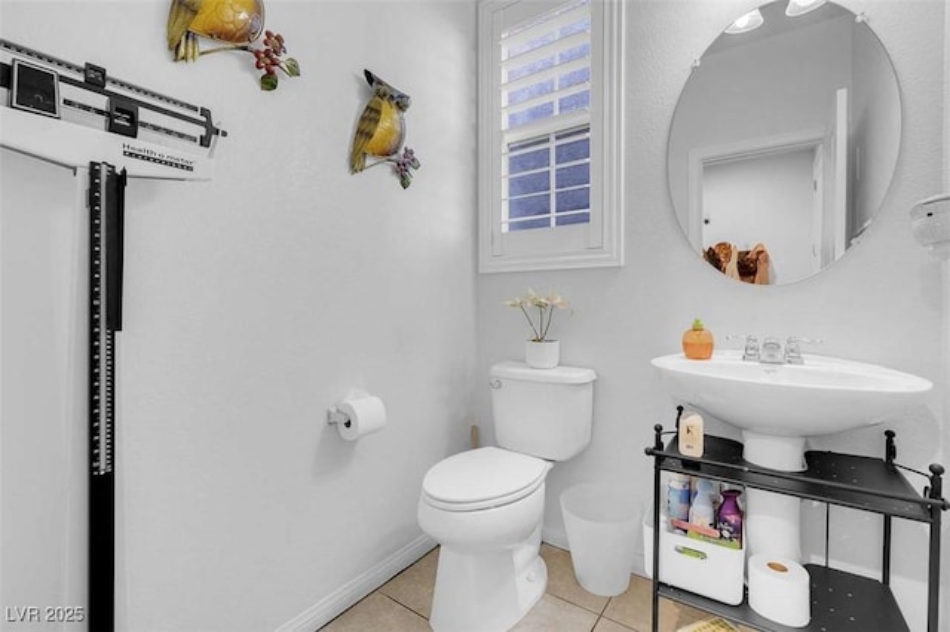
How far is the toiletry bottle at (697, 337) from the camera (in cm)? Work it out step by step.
Endpoints: (697, 318), (697, 360)
Actual size ≈ 13.2 cm
Size in pixels = 360 − 318 = 42 px
Focal length ≈ 450 px
Depth = focal length × actual size ÷ size in pixels = 450 × 13.2 ÷ 42 = 141.4 cm
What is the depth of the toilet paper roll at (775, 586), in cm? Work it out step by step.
Endpoints: (779, 557), (779, 624)
Actual size ≈ 17.3 cm
Size in pixels = 624 − 557 = 67 px
Depth = focal length × actual size ÷ size in pixels = 450 × 17.3 ÷ 67 = 116.2 cm
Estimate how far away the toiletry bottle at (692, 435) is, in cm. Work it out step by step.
Endpoints: (691, 412), (690, 457)
Actual size ≈ 12.8 cm
Size in pixels = √((691 − 690)² + (457 − 412)²) = 45 px
Depth = focal length × actual size ÷ size in pixels = 450 × 12.8 ÷ 45 = 128.0 cm
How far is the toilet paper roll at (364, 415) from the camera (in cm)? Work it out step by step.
Endpoints: (337, 421), (387, 421)
Actual size ≈ 16.1 cm
Size in pixels = 387 − 337 = 50 px
Depth = focal length × actual size ÷ size in pixels = 450 × 16.1 ÷ 50 = 144.9 cm
